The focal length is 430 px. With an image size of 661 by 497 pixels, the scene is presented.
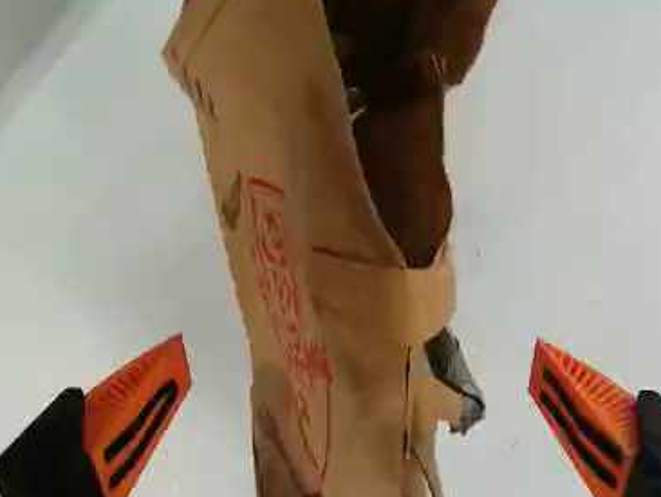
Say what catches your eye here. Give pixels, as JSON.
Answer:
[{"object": "bag", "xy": [295, 244]}]

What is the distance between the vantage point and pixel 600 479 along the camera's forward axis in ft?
0.40

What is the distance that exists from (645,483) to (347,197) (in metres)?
0.11

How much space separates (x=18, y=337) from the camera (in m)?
0.49

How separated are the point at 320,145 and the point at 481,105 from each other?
0.32 m

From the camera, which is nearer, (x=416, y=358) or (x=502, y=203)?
(x=416, y=358)

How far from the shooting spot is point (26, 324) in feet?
1.59

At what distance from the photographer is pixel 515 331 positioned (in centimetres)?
43.7

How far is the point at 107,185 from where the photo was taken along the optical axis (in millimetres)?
432

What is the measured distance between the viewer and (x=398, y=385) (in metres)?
0.12

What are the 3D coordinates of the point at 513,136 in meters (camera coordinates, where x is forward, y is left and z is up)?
(0.384, -0.166, 0.101)

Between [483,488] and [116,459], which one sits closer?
[116,459]

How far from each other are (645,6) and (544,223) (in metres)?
0.20

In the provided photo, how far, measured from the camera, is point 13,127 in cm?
42.5

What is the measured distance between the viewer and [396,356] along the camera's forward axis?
0.11 meters

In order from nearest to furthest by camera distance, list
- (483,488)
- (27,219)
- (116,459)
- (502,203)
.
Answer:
(116,459)
(502,203)
(27,219)
(483,488)

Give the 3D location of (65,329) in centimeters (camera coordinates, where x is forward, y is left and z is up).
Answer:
(48.3, 28.6, -8.9)

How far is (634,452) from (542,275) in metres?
0.33
